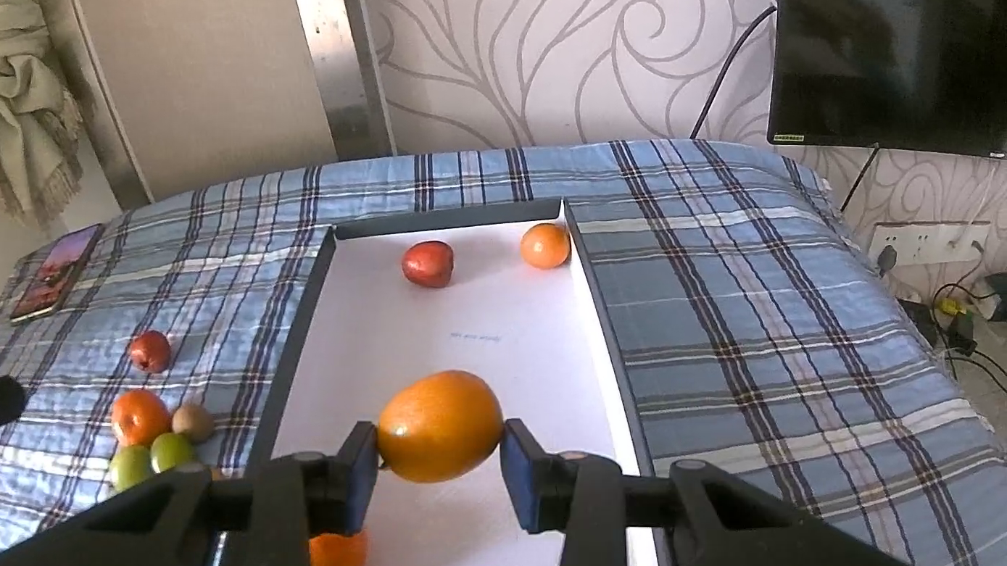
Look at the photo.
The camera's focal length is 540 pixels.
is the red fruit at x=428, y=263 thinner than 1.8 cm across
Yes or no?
no
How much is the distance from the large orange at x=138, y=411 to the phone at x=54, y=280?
32.7 cm
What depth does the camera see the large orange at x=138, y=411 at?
28.8 cm
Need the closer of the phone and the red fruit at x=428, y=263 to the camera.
the red fruit
